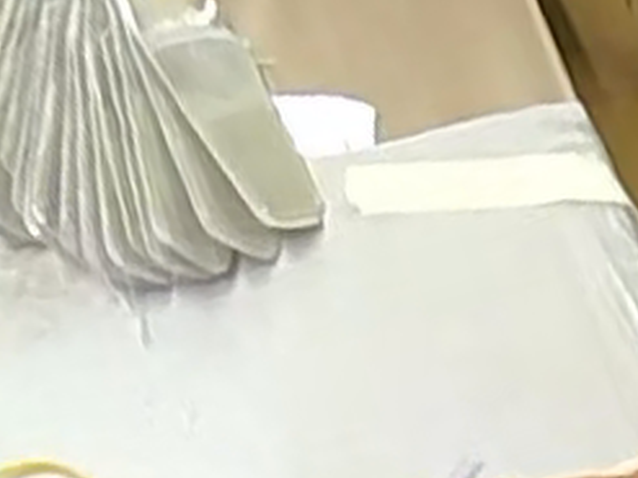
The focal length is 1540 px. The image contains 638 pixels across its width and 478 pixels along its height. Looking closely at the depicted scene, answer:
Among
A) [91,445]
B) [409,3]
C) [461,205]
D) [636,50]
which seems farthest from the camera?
[636,50]

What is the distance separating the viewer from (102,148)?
47.5 centimetres

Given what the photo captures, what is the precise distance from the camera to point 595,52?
4.878 ft

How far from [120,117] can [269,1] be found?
0.323ft

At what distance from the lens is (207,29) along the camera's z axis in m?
0.527

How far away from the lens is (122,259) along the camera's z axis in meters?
0.463

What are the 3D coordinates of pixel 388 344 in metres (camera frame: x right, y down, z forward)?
(0.021, 0.032, 0.466)

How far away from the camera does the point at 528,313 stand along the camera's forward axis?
0.468 meters

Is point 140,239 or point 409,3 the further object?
point 409,3

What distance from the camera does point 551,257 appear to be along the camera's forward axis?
1.569 feet

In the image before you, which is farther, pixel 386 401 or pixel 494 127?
pixel 494 127

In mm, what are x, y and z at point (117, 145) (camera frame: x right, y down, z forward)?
(-61, -28, 474)

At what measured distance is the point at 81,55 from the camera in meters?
0.488

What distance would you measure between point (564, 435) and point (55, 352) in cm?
15.4

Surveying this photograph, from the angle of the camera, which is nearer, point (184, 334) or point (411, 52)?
point (184, 334)

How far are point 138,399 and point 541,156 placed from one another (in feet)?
0.498

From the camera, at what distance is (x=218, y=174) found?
476 mm

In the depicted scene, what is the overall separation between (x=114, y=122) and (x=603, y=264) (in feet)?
0.512

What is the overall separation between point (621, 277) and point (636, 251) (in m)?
0.011

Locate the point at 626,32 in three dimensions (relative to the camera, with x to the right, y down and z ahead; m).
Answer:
(0.297, -0.200, 1.486)

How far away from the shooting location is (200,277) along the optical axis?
1.545ft

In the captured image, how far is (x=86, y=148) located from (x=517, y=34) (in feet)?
0.513

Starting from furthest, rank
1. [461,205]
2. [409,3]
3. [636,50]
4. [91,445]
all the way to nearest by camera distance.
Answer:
[636,50] → [409,3] → [461,205] → [91,445]
